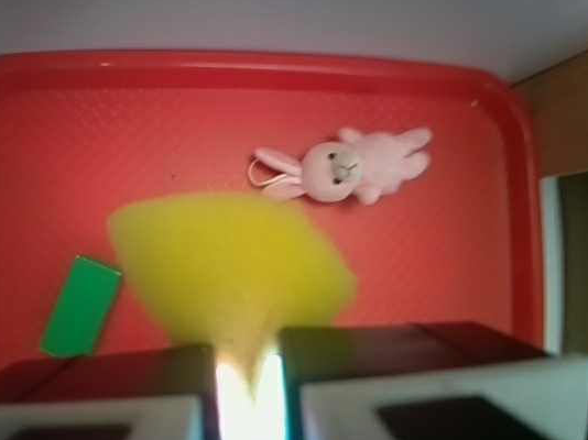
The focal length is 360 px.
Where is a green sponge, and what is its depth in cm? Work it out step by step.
Position in the image: (88, 293)
Endpoints: (57, 301), (104, 320)
Apparent size = √((104 - 57)² + (320 - 301)²) = 51 px
True size ≈ 3.0 cm
Depth = focal length × true size / apparent size = 360 × 3.0 / 51 = 21.2 cm
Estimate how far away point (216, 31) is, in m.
0.21
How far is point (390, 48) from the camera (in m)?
0.23
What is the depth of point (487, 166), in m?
0.26
